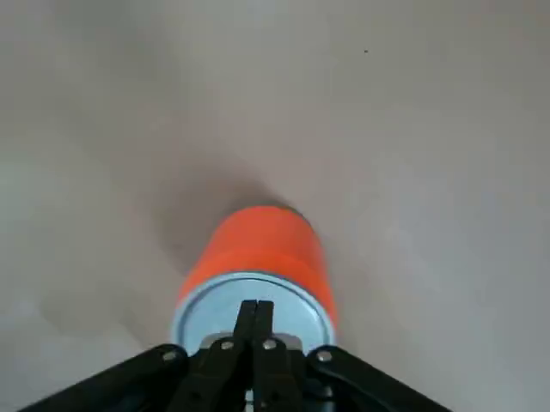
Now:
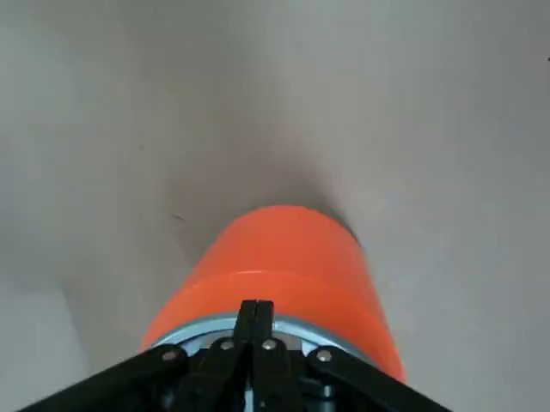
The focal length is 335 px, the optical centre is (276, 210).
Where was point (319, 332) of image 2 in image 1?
[245, 271]
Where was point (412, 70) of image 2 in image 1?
[284, 91]
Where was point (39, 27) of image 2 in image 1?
[38, 152]
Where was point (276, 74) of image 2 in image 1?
[199, 125]
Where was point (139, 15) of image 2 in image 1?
[98, 121]
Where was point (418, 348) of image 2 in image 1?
[370, 271]
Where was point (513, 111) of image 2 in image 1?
[360, 92]
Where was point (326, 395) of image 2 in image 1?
on the gripper
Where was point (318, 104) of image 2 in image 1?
[233, 134]
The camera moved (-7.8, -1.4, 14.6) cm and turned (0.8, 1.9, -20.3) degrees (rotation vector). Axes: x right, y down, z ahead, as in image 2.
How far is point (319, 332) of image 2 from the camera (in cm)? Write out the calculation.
Match in image 1: (245, 271)
Lens distortion: small
Without the rotation = (245, 271) rotated by (-0.8, -1.9, 20.3) degrees = (214, 259)
Parallax in x = 214 − 319 = -105 px
Pixels from centre = 214 − 276 = -62 px
Depth = (focal length × move right − pixels from centre × move ahead) ÷ parallax = (335 × (-7.8) − (-62) × 14.6) ÷ (-105) = (-2613 − (-905.2)) ÷ (-105) = -1707.8 ÷ (-105) = 16.3 cm
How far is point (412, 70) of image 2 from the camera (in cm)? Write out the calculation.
Match in image 1: (284, 91)
Lens distortion: small
Without the rotation = (284, 91) rotated by (-0.8, -1.9, 20.3) degrees = (313, 105)
Parallax in x = 313 − 412 = -99 px
Pixels from centre = 313 − 276 = 37 px
Depth = (focal length × move right − pixels from centre × move ahead) ÷ parallax = (335 × (-7.8) − 37 × 14.6) ÷ (-99) = (-2613 − 540.2) ÷ (-99) = -3153.2 ÷ (-99) = 31.9 cm
